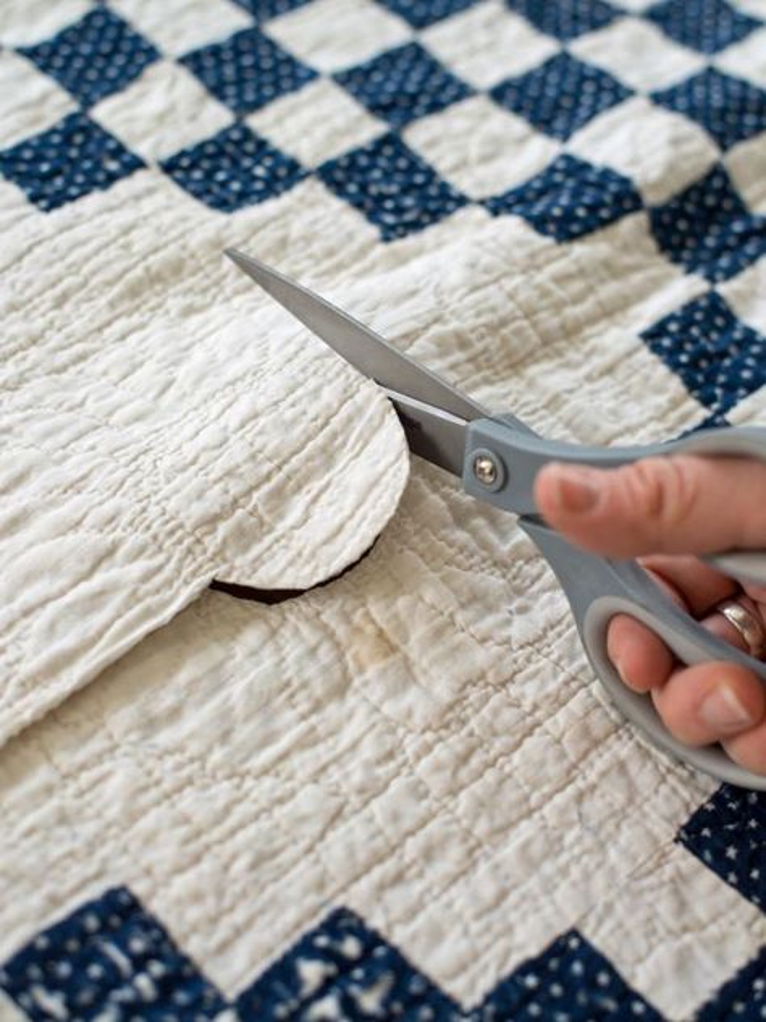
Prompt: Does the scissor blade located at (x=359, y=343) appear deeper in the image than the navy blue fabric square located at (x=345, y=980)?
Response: Yes.

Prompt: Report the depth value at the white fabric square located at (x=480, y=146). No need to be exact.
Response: 81 cm.

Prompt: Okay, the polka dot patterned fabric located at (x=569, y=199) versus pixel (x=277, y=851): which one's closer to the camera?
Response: Pixel (x=277, y=851).

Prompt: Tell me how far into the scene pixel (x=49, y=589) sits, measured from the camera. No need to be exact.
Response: 61 cm.

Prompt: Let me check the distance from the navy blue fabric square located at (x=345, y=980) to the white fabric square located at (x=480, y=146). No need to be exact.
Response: 39 cm.

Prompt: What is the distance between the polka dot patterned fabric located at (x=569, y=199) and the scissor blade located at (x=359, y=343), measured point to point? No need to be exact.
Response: 16 cm.

